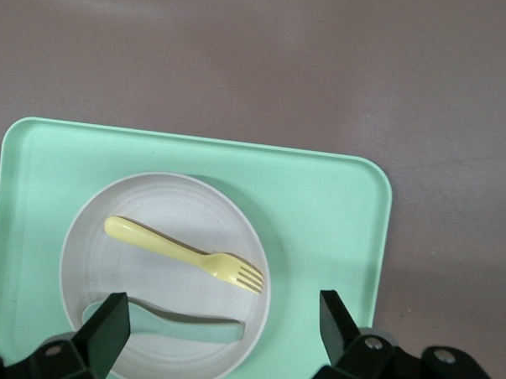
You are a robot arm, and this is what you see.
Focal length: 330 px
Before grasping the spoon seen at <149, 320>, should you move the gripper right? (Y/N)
N
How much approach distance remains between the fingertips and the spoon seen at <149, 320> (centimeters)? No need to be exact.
14
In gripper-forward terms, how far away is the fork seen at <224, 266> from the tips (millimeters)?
129
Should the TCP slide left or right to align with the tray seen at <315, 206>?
right
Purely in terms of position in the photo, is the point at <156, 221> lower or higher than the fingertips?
higher
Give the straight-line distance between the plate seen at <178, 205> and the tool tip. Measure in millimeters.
158
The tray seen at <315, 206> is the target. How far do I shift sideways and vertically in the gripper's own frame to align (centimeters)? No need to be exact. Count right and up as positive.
[7, 2]
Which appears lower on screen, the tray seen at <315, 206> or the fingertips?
the fingertips
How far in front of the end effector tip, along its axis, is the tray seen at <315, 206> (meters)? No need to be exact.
0.13
